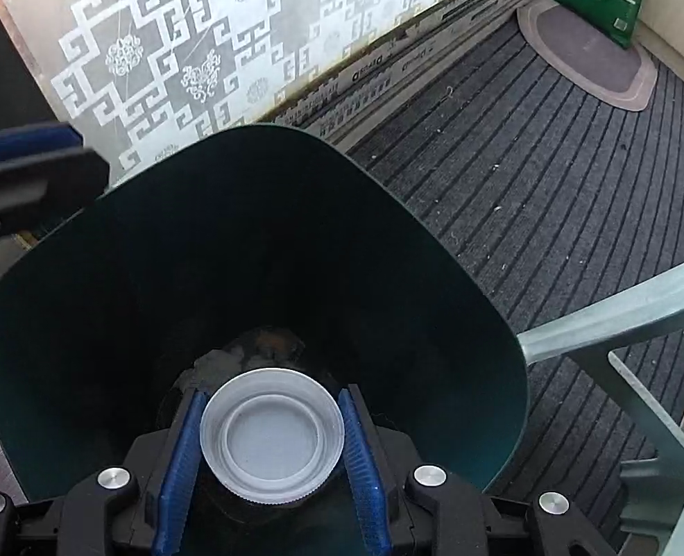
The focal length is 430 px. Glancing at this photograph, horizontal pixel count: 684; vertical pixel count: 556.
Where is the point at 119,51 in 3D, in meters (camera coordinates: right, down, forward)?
(-0.136, -0.149, 0.218)

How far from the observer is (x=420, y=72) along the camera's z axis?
599mm

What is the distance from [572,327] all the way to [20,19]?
38.3 centimetres

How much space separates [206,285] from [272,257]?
0.057 m

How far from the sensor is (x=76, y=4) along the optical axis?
16.8 cm

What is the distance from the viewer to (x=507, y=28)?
765mm

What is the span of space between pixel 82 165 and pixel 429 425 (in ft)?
0.771

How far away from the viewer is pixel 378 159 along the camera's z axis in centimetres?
57.8

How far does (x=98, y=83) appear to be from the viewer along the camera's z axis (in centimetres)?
22.2

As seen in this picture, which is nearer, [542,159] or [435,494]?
[435,494]

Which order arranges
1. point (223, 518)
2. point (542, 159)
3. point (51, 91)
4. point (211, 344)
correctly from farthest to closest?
point (542, 159) → point (211, 344) → point (223, 518) → point (51, 91)

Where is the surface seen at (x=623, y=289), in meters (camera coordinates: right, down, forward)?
(0.433, 0.014, 0.546)

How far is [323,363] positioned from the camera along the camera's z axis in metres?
0.426

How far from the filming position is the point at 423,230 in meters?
0.205

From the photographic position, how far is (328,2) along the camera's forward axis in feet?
1.163

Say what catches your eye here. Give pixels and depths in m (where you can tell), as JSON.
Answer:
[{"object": "frosted patterned glass door", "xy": [202, 12]}, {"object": "bin", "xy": [243, 248], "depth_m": 0.303}, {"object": "round white plastic lid", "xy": [272, 439], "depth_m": 0.114}]

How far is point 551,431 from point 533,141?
443mm

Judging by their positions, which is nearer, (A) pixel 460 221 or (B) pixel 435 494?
(B) pixel 435 494
